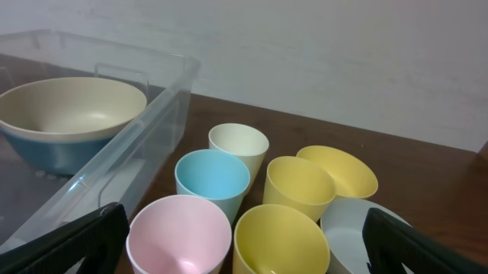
the yellow cup @ x=280, y=240 alignment move from the tool axis - Right by 1.4 inches; down by 4.7 inches
the pink cup @ x=178, y=240 ahead of fingertips along the gripper's axis - 4.0 inches
Wrist-cam up/down from the gripper axis toward the pink cup @ x=178, y=240 - Down
fingertip approach offset of the container @ x=97, y=186 - 2.6 inches
left/right shift for the container @ x=97, y=186 - Left by 3.9 inches
the pink cup @ x=178, y=240 horizontal side vs hand - Left
